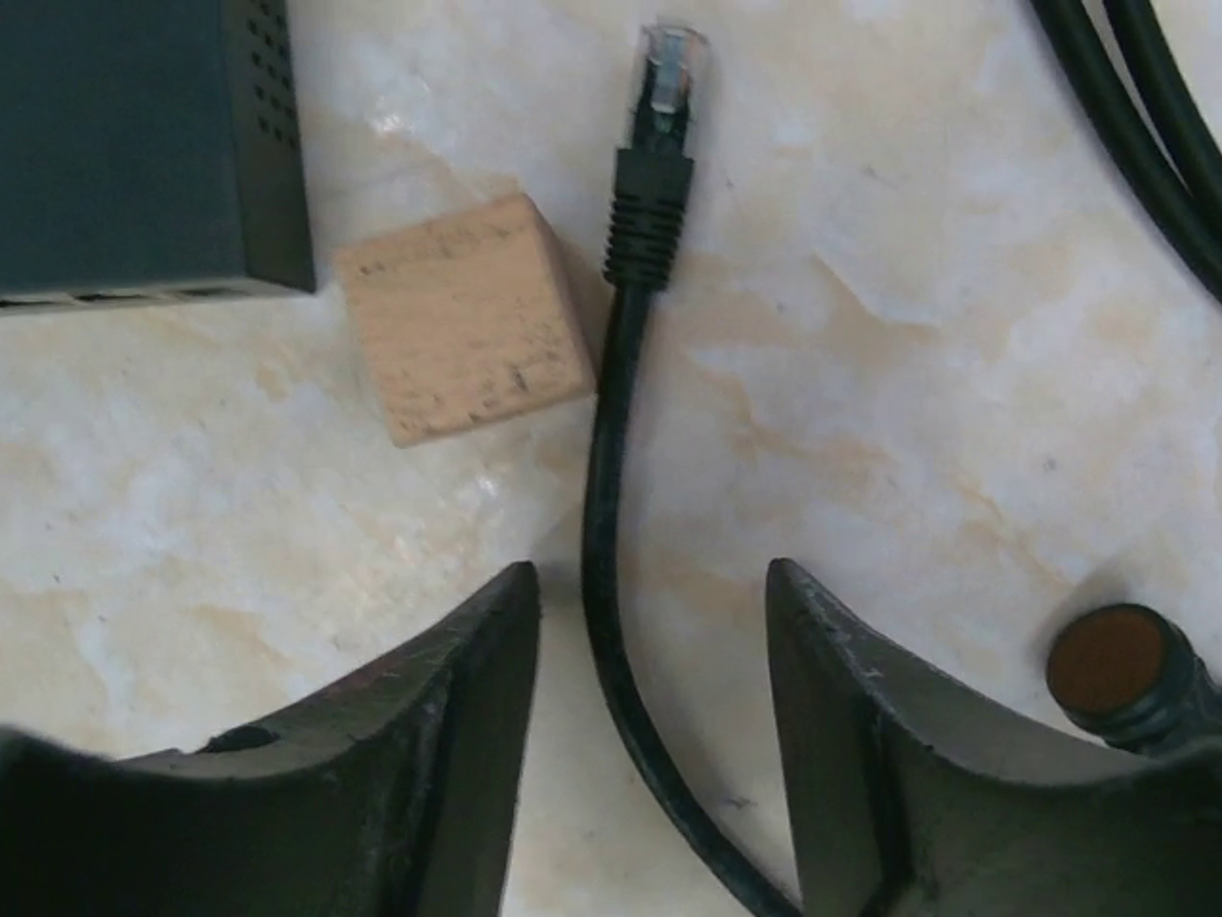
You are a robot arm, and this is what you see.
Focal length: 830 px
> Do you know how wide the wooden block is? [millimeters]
30 mm
